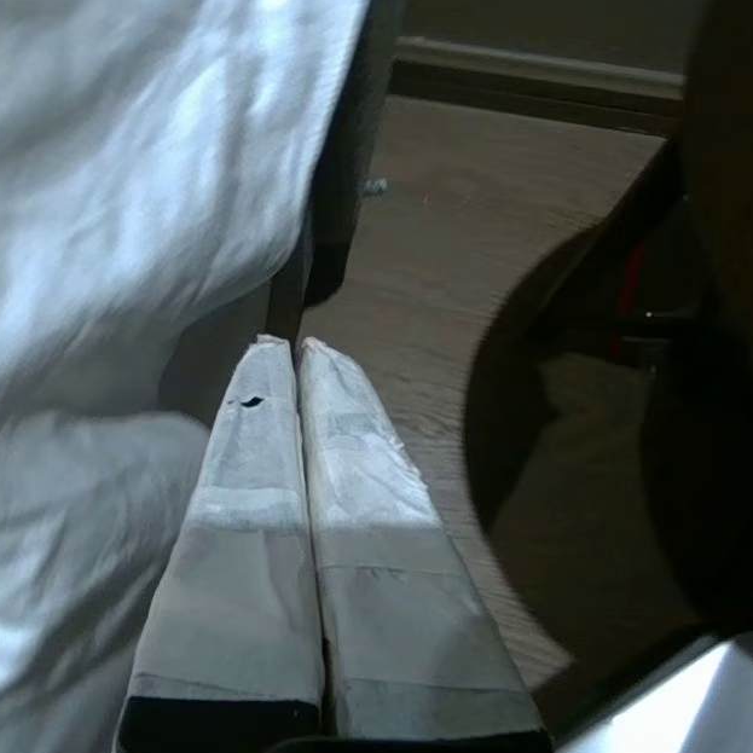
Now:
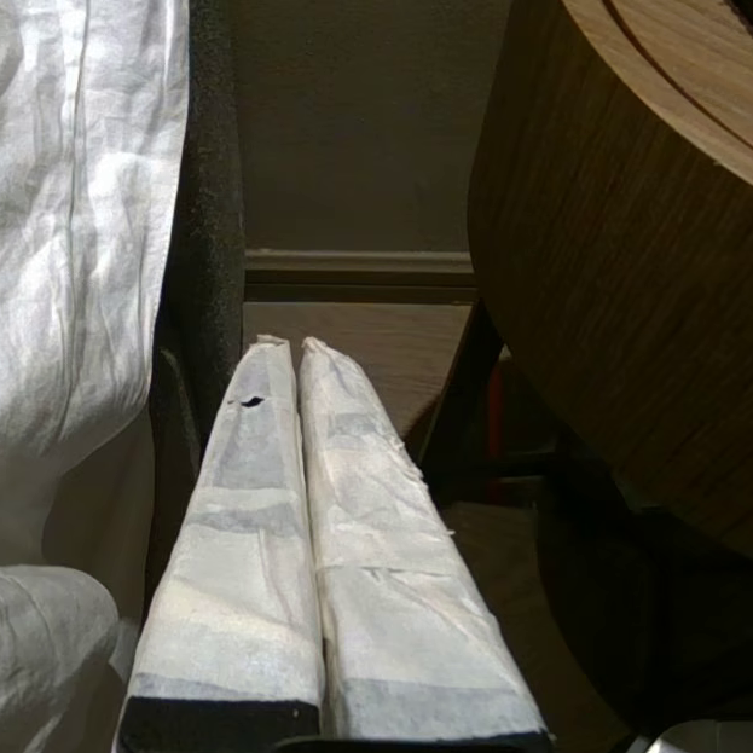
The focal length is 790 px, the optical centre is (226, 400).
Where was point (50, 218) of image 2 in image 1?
[211, 38]
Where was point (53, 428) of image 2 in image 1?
[190, 293]
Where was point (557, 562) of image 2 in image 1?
[662, 431]
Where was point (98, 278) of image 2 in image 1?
[256, 116]
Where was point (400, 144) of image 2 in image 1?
out of view
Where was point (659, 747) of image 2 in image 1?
[726, 649]
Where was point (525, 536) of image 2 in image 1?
[634, 398]
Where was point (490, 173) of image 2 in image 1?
[740, 9]
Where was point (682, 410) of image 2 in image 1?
out of view
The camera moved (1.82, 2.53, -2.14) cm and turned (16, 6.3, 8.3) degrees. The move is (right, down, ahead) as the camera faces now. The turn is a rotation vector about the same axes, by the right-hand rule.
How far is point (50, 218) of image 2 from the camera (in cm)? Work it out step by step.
Match in image 1: (211, 38)
Lens distortion: small
Corrected for the turn = (211, 38) rotated by (-16, -6.3, -8.3) degrees = (95, 289)
Parallax in y = 289 − 218 = 71 px
Pixels from centre = 289 − 400 = -111 px
Depth = (focal length × move down − pixels from centre × move ahead) / parallax = (790 × 2.53 − (-111) × (-2.14)) / 71 = (1998.7 − 237.54) / 71 = 1761.16 / 71 = 24.8 cm
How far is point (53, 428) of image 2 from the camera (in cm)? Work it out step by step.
Match in image 1: (190, 293)
Lens distortion: small
Corrected for the turn = (190, 293) rotated by (-16, -6.3, -8.3) degrees = (103, 527)
Parallax in y = 527 − 428 = 99 px
Pixels from centre = 527 − 400 = 127 px
Depth = (focal length × move down − pixels from centre × move ahead) / parallax = (790 × 2.53 − 127 × (-2.14)) / 99 = (1998.7 − (-271.78)) / 99 = 2270.48 / 99 = 22.9 cm
